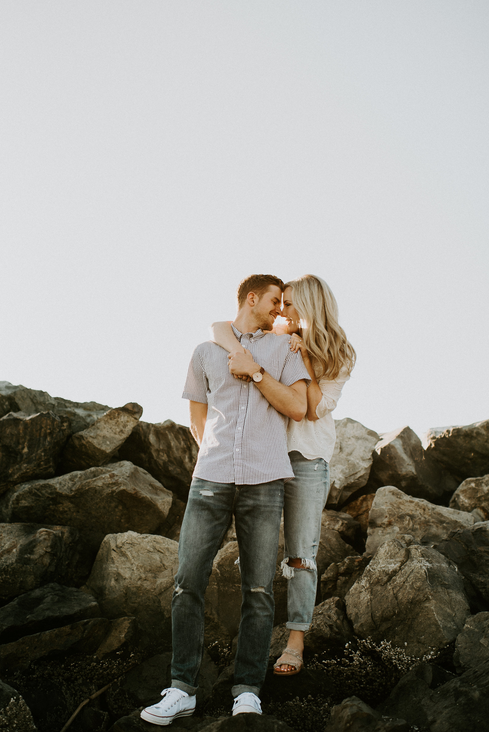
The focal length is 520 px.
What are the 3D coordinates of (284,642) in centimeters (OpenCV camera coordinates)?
(36, 250, 479)

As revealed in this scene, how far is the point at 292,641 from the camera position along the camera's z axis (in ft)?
14.3

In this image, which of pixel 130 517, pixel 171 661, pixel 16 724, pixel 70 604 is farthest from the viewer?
pixel 130 517

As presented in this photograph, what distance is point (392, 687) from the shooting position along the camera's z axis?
441cm

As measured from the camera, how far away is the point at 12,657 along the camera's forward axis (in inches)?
183

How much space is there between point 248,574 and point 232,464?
2.51ft

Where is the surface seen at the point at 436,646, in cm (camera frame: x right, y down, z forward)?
(165, 243, 463)

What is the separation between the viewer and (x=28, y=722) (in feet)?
11.8

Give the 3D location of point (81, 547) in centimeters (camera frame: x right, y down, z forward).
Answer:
(-199, 221, 637)

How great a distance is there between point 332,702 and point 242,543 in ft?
4.93

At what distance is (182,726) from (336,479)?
4.66 m

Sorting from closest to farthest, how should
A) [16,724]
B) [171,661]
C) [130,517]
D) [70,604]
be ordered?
[16,724], [171,661], [70,604], [130,517]

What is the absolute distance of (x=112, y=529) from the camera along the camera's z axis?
6673 millimetres

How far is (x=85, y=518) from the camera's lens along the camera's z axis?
6.66m

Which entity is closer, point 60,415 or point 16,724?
point 16,724

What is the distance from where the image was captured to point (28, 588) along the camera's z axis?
18.4 ft

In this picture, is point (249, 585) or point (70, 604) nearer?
point (249, 585)

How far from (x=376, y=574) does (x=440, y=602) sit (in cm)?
60

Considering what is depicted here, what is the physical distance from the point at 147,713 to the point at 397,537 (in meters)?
3.17

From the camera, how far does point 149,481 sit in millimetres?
7178

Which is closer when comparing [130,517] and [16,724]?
[16,724]

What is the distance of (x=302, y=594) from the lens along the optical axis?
14.0 feet

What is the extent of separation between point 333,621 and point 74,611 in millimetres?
2508
